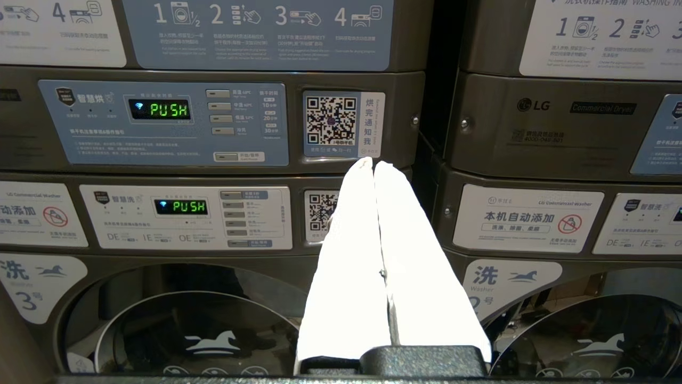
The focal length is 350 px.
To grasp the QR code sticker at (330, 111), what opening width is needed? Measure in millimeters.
62
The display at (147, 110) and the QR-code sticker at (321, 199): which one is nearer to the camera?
display
